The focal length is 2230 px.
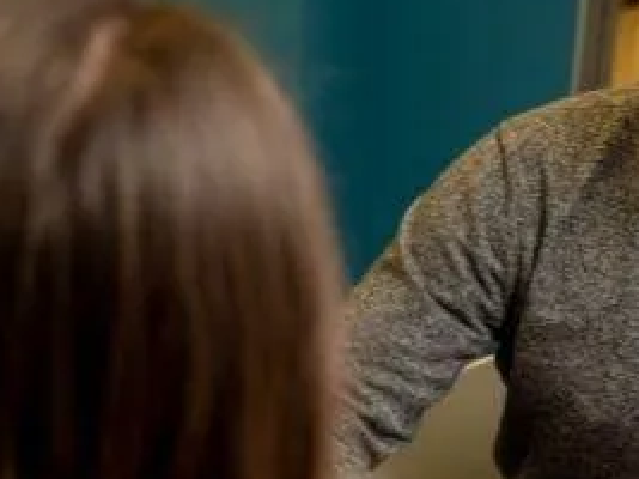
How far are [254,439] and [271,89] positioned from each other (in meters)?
0.13

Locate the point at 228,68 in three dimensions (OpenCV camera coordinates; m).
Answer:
(-0.03, -0.06, 0.81)

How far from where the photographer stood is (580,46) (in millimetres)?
3916

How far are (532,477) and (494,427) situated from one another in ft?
0.23

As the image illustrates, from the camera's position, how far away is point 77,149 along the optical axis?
30.5 inches

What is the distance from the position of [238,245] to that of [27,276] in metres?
0.08

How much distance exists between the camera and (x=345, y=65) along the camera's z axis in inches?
155

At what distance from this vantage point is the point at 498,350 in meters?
1.96

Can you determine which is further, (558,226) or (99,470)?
(558,226)

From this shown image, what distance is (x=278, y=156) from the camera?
81 centimetres

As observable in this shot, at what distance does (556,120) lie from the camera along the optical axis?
197 cm

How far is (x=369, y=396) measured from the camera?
1.82 meters

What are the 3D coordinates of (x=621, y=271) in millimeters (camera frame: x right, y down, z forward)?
(254, 27, 1873)

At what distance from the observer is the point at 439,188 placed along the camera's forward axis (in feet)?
6.34

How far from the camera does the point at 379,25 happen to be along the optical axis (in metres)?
3.99

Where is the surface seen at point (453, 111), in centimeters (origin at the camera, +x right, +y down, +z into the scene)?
(24, -23, 397)

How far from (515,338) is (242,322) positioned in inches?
44.6

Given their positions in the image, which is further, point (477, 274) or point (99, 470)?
point (477, 274)

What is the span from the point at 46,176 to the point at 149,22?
80 millimetres

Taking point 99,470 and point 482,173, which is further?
point 482,173

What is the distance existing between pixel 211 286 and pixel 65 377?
6 cm
